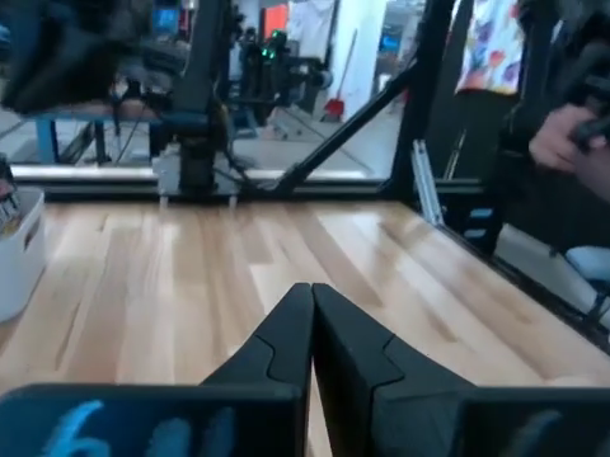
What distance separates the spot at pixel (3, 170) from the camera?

roughly 382 millimetres

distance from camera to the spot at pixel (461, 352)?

roughly 388 millimetres

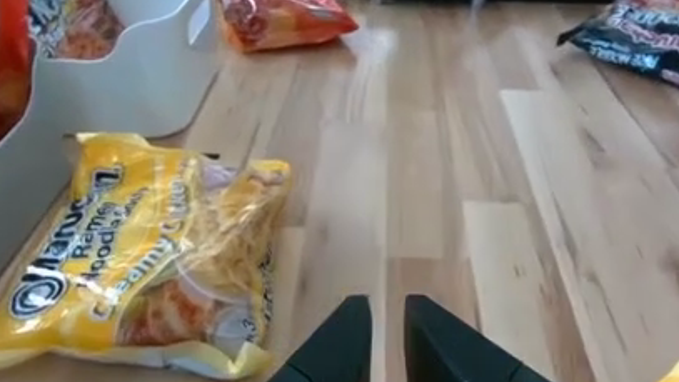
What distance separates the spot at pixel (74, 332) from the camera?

roughly 199 millimetres

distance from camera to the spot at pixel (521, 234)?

roughly 291 millimetres

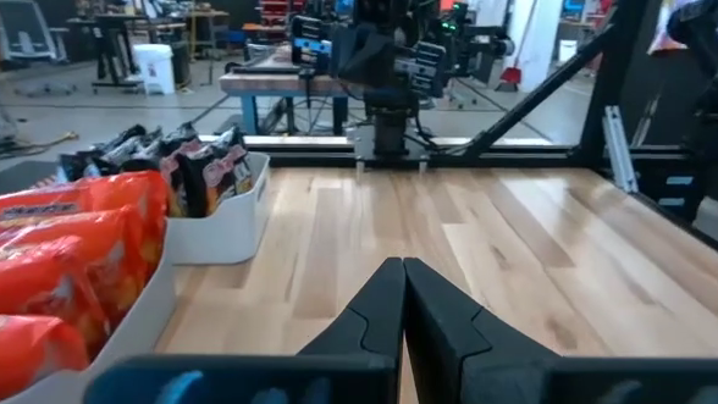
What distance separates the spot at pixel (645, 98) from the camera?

roughly 2834 millimetres

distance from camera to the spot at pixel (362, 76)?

roughly 430 millimetres

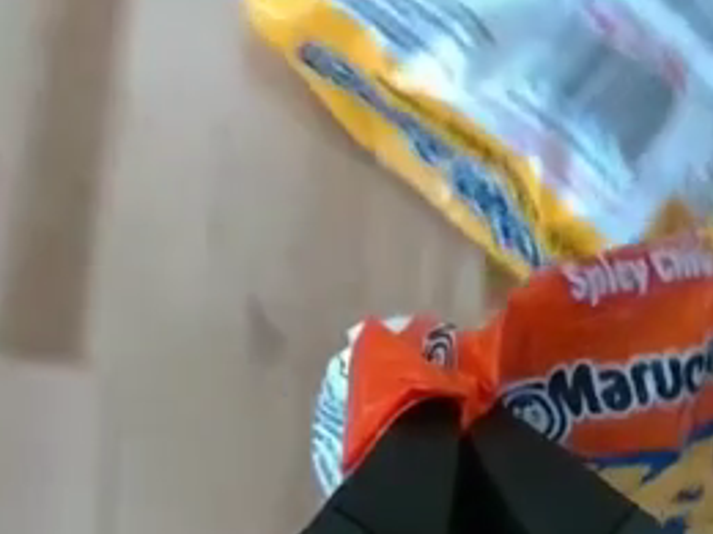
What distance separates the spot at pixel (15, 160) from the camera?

roughly 186 millimetres

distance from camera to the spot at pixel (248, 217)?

roughly 194 millimetres

